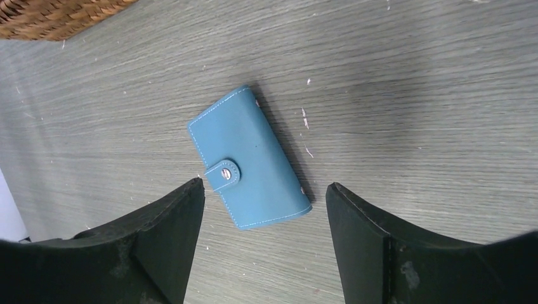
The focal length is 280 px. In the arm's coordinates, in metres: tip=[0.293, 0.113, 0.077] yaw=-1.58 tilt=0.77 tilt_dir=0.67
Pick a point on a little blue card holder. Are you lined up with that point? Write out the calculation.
Little blue card holder: at (251, 177)
Where the gripper would land if it went straight down: (311, 153)
Gap right in the image ~ -0.043 m
Gap up in the image ~ -0.021 m
Image right, in the arm's axes = (cos(yaw), sin(yaw)) = (cos(-1.58), sin(-1.58)) = (-0.009, -1.000)
Image up, in the arm's axes = (-sin(yaw), cos(yaw)) = (1.000, -0.009)
Move = gap right * image right + gap up * image up = -0.043 * (-0.009, -1.000) + (-0.021) * (1.000, -0.009) = (-0.021, 0.043) m
Target = tip + move = (0.293, 0.113) + (-0.021, 0.043) = (0.272, 0.156) m
Distance to move = sqrt((-0.021)**2 + 0.043**2) = 0.048 m
Lined up (within 0.02 m)? 0.048 >= 0.02, so no
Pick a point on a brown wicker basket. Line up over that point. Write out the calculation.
Brown wicker basket: at (34, 19)
Where the gripper would land if it went straight down: (311, 153)
Gap right in the image ~ -0.238 m
Gap up in the image ~ 0.100 m
Image right, in the arm's axes = (cos(yaw), sin(yaw)) = (cos(-1.58), sin(-1.58)) = (-0.009, -1.000)
Image up, in the arm's axes = (-sin(yaw), cos(yaw)) = (1.000, -0.009)
Move = gap right * image right + gap up * image up = -0.238 * (-0.009, -1.000) + 0.100 * (1.000, -0.009) = (0.102, 0.237) m
Target = tip + move = (0.293, 0.113) + (0.102, 0.237) = (0.395, 0.350) m
Distance to move = sqrt(0.102**2 + 0.237**2) = 0.258 m
Lined up before moving (within 0.02 m)? 0.258 >= 0.02, so no
